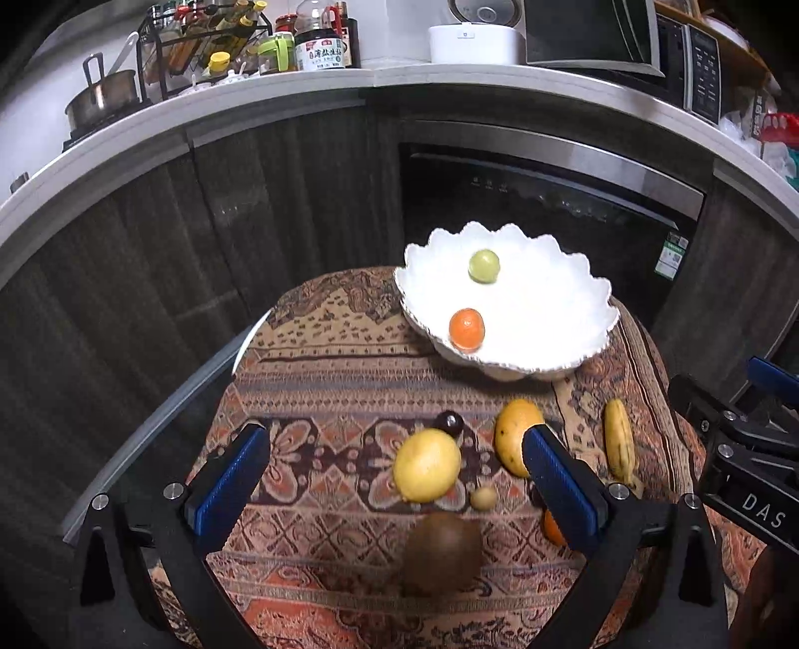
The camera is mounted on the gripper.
what depth is the tiny pale fruit @ (483, 498) at 8.8 inches
Could you tell me how far apart the green fruit @ (483, 266) and the small orange @ (467, 328) really are? 5.3 inches
Edge to edge, how wide is the green fruit @ (483, 266)? 1.8 inches
What's the camera depth reading for the dark plum? 10.8 inches
When you look at this photo, can you tell me which of the two, the small orange or the bowl, is positioned farther away from the camera that took it? The bowl
What is the distance between the camera and the green fruit @ (483, 266)? 16.5 inches
